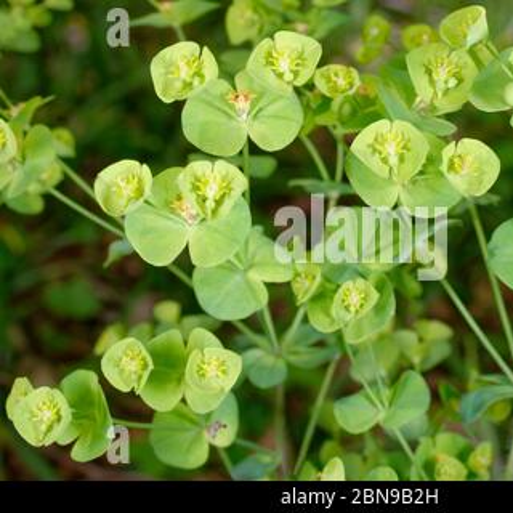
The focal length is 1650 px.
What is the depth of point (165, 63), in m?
0.345
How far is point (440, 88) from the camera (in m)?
0.344
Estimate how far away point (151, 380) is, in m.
0.349
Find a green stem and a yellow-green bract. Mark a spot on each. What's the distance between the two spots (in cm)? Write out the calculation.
Green stem: at (497, 294), depth: about 36.6 cm
Yellow-green bract: at (191, 215), depth: about 33.9 cm
Offset across the image: about 6.7 cm
Depth offset = 36.6 - 33.9 = 2.7 cm
Distance = sqrt(offset across the image^2 + depth offset^2) = sqrt(6.7^2 + 2.7^2) = 7.2 cm
